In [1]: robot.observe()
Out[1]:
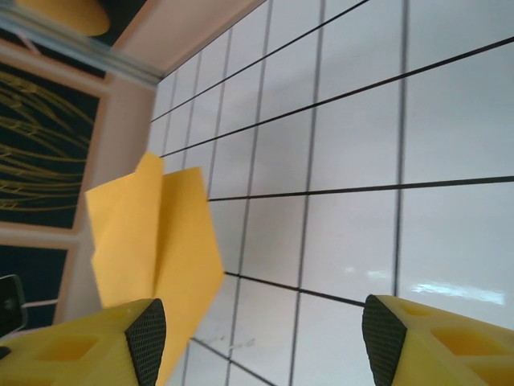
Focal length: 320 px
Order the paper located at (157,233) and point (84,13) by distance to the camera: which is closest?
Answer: the paper located at (157,233)
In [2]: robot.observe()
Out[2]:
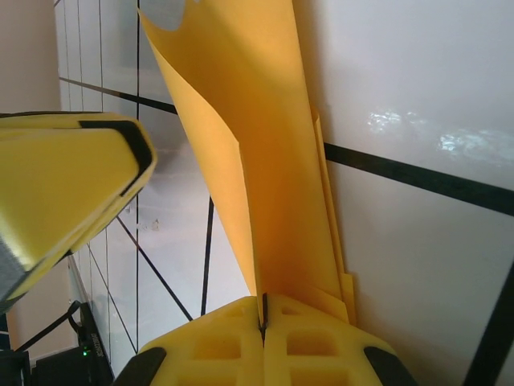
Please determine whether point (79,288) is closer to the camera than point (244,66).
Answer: no
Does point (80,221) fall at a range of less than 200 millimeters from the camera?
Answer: yes
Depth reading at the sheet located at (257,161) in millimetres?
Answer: roughly 91 millimeters
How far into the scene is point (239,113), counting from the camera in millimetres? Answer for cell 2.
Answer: roughly 94 millimeters
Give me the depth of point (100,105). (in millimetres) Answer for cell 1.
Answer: roughly 727 millimeters
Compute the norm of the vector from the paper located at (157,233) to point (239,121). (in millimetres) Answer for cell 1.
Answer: roughly 267 millimeters
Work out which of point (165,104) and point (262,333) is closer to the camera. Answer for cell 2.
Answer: point (262,333)
